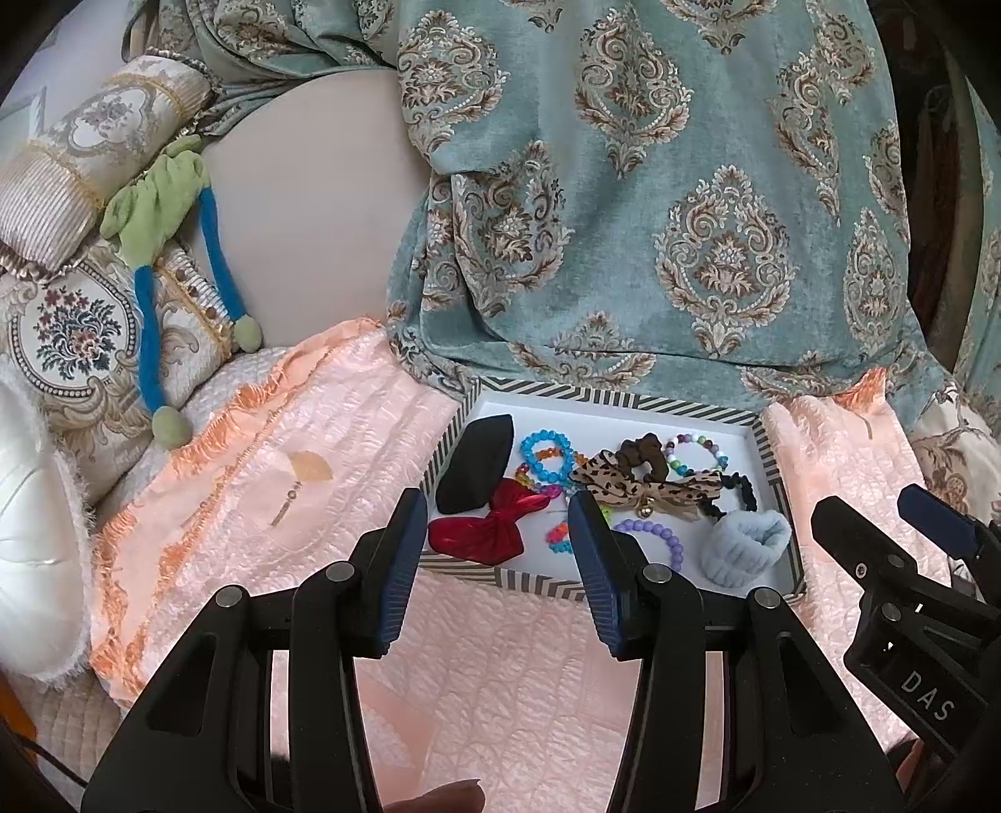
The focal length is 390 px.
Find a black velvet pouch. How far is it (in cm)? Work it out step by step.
Pixel: (481, 455)
Opposite edges: (452, 453), (502, 476)
Span in pixels = √((502 − 452)² + (476 − 453)²) = 55 px
Real span ≈ 4.8 cm
Depth = focal length × real span ÷ span in pixels = 390 × 4.8 ÷ 55 = 34.0 cm
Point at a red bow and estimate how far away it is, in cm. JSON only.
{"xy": [488, 540], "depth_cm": 28.5}
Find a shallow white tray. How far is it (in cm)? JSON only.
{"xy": [595, 419], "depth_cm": 41.8}
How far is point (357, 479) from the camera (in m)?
0.373
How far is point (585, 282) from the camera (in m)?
0.480
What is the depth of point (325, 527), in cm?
31.8
